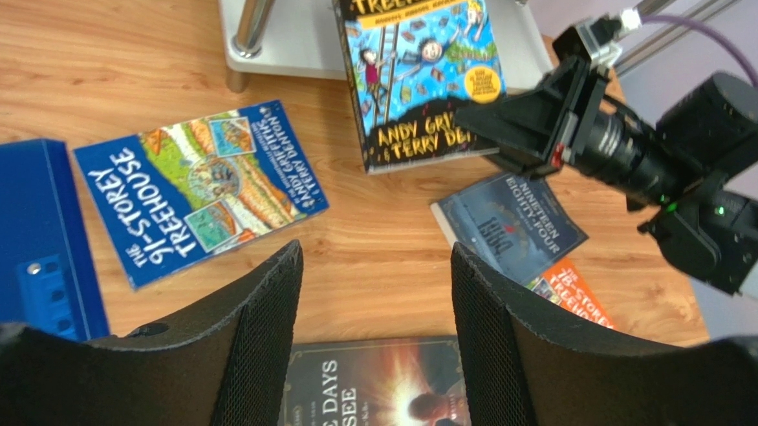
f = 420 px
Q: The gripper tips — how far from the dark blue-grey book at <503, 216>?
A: 45.0 cm
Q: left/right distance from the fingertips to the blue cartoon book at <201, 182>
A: Left 16.8 cm
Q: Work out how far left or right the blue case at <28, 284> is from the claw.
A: Left 27.2 cm
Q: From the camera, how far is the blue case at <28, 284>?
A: 32.3 cm
